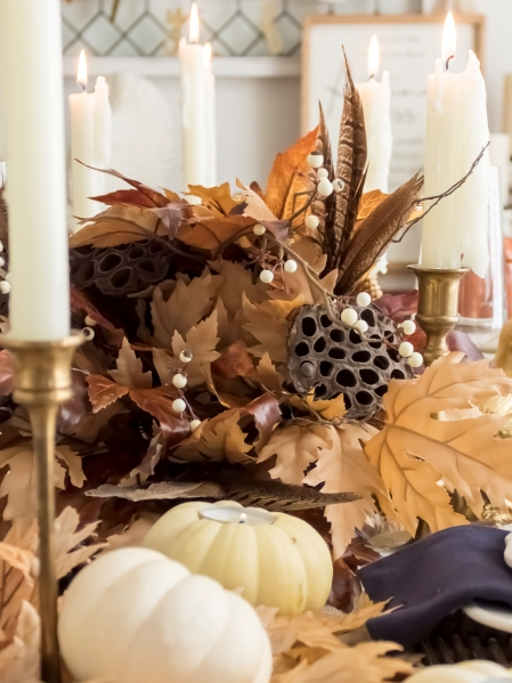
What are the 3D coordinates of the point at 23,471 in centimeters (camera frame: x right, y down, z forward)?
(-14, 8, 59)

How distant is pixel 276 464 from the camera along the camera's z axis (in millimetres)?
594

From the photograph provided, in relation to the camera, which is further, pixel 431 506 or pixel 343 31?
pixel 343 31

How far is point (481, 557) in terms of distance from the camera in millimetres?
548

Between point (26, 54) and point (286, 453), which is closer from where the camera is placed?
point (26, 54)

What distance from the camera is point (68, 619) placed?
372 millimetres

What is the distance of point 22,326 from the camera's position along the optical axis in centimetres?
34

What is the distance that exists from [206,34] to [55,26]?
2292 mm

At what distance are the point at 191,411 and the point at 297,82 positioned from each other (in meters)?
2.08

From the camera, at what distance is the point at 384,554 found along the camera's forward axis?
66 centimetres

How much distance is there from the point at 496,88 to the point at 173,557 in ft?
7.64

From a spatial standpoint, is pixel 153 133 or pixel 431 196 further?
pixel 153 133

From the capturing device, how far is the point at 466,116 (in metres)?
0.66

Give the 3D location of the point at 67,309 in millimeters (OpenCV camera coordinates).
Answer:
(-66, -11, 346)

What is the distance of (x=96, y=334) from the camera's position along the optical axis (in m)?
0.67

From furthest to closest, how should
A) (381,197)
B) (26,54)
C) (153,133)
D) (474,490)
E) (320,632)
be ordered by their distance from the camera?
(153,133), (381,197), (474,490), (320,632), (26,54)

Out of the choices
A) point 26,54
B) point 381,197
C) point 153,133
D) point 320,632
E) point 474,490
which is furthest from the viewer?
point 153,133

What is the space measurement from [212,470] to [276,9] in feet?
6.84

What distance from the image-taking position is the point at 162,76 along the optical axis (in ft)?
8.31

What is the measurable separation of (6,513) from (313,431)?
189 mm

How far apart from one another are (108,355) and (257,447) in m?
0.12

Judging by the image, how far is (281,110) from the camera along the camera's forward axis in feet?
8.46

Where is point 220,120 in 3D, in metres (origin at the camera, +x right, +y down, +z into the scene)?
(-0.09, -0.58, 2.59)
